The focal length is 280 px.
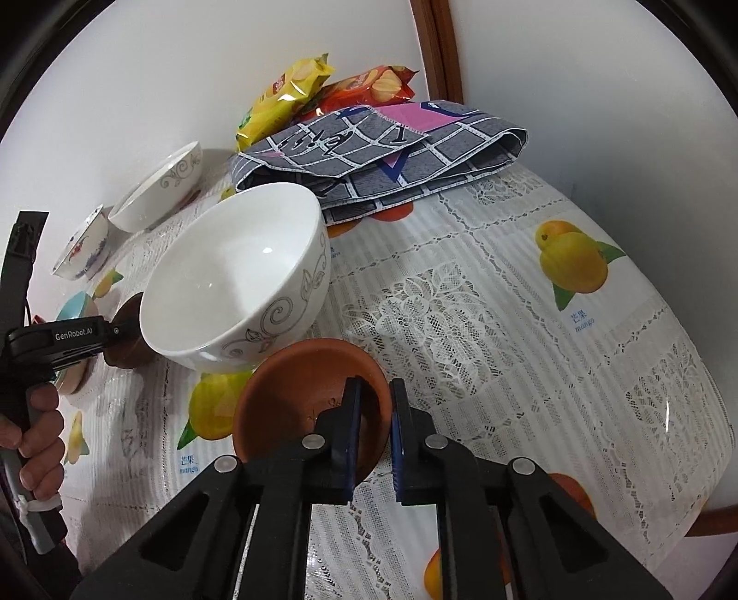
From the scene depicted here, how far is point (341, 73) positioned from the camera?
0.38 m

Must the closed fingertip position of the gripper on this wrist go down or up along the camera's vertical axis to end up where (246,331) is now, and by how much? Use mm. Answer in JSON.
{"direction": "up", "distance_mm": 30}

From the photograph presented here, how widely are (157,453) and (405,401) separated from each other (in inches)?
6.77

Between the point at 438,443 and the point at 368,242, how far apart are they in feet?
0.49

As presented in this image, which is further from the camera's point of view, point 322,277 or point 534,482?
point 322,277

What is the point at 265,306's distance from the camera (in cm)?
10.1

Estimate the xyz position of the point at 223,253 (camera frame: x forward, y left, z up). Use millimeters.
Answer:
(170, 103, 41)

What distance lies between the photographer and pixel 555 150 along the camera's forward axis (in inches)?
11.19

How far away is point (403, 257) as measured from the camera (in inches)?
7.05

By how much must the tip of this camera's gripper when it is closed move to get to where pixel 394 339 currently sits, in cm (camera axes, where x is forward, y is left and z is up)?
(1.9, -0.9, 2.3)

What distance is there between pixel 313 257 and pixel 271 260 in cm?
6.6

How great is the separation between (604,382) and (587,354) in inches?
0.72

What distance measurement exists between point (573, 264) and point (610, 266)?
0.03 metres

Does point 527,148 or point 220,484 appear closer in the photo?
point 220,484

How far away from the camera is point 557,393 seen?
0.11m

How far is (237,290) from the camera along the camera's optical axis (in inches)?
6.69

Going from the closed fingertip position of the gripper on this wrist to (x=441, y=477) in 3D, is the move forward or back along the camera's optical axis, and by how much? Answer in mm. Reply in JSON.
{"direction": "back", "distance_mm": 62}

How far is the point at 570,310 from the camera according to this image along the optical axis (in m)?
0.14

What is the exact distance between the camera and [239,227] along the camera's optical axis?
16.9 centimetres

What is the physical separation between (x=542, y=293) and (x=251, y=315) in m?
0.15

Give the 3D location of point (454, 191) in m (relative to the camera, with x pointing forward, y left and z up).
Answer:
(0.208, -0.064, 0.099)

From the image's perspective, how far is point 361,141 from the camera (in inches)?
9.47

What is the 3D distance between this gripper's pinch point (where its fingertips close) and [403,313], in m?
0.05

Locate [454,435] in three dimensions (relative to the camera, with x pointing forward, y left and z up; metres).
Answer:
(0.116, -0.035, -0.054)

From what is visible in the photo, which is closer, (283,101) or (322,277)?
(322,277)

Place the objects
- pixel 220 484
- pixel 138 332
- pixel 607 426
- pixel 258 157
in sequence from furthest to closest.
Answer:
pixel 258 157
pixel 138 332
pixel 607 426
pixel 220 484

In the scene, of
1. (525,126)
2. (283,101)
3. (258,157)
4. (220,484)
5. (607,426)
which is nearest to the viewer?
(220,484)
